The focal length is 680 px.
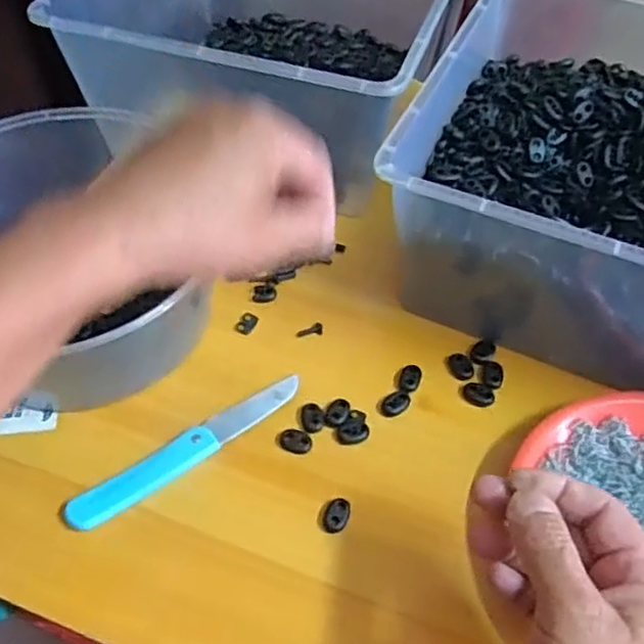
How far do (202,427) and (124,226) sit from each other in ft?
0.675

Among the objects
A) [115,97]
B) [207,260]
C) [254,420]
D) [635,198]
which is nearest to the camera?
[207,260]

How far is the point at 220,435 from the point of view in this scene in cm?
45.0

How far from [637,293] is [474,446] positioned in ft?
0.462

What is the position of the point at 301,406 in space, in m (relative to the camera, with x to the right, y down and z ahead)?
(-0.014, 0.058, 0.468)

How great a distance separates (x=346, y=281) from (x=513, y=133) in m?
0.173

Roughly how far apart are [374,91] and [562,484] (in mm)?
289

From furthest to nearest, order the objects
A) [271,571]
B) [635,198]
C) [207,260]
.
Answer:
[635,198], [271,571], [207,260]

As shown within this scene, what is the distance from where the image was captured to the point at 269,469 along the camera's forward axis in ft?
1.454

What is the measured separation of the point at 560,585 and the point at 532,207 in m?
0.309

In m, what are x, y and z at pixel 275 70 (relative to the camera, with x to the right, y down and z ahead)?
(-0.033, -0.178, 0.483)

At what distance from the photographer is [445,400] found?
1.566 feet

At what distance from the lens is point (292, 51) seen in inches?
27.75

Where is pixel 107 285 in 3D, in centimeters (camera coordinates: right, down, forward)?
(-8.8, -1.5, 28.0)

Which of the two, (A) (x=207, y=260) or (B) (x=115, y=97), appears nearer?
(A) (x=207, y=260)

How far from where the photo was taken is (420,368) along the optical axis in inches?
19.31

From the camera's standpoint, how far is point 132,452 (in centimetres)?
45.5

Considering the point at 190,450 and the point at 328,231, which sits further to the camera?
the point at 190,450

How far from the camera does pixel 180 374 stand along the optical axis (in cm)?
48.5

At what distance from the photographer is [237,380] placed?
1.595 feet

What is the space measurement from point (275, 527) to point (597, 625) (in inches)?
8.27

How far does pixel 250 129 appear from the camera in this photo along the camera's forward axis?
11.89 inches

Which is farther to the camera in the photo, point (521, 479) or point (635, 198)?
point (635, 198)
